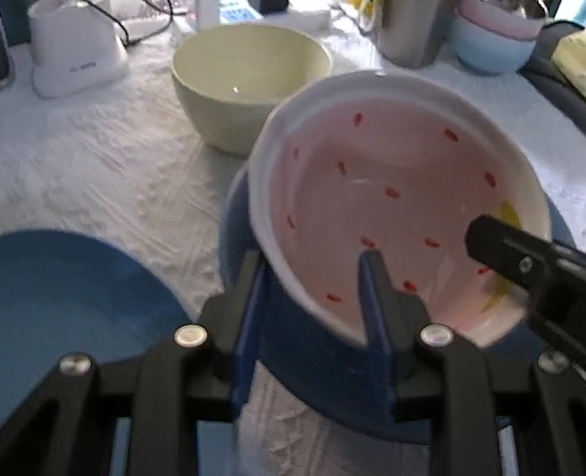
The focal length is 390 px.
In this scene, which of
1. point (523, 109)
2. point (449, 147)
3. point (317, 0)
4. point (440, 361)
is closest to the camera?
point (440, 361)

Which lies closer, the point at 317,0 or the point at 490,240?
the point at 490,240

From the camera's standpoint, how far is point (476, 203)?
16.8 cm

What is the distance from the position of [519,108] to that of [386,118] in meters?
0.296

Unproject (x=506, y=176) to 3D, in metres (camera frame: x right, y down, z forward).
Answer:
(0.095, -0.024, 0.154)

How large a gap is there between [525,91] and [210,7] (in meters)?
0.373

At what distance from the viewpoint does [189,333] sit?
8.5cm

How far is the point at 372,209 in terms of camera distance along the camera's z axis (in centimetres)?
18.3

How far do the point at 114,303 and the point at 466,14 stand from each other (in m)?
0.411

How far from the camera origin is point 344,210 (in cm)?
17.9

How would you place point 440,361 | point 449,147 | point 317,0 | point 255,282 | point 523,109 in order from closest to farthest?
1. point 440,361
2. point 255,282
3. point 449,147
4. point 523,109
5. point 317,0

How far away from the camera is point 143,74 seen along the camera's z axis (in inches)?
13.05

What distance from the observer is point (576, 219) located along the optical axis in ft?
0.894

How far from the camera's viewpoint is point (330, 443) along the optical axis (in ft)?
0.580

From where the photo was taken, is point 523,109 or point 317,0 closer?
point 523,109

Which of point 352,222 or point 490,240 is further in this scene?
point 352,222

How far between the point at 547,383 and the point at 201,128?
0.801 feet

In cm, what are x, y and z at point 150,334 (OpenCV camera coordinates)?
(-7.0, 5.0, 18.1)

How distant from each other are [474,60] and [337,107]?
0.317 meters

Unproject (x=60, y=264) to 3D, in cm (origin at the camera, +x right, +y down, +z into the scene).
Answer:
(-12.7, 2.0, 18.7)

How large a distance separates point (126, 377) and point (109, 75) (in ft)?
1.090

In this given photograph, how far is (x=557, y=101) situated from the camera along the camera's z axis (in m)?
0.368

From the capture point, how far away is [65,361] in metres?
0.074
